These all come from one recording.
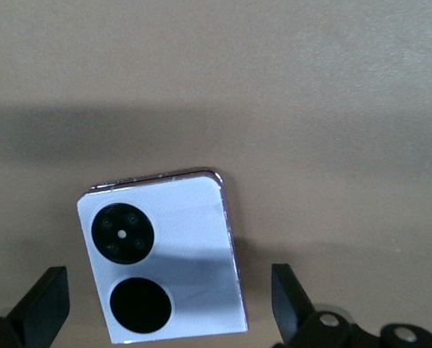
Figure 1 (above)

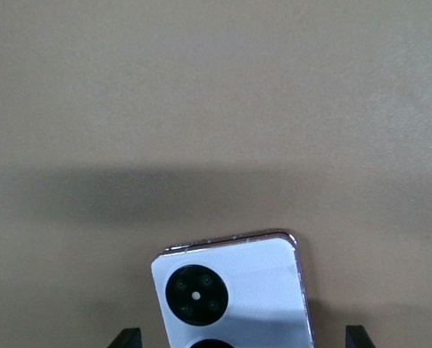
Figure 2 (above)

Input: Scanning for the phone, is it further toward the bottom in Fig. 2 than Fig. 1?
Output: Yes
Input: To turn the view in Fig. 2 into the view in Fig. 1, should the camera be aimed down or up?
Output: Down
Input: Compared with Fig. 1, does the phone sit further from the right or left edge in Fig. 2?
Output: Left
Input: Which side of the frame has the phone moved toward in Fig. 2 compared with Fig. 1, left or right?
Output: Right
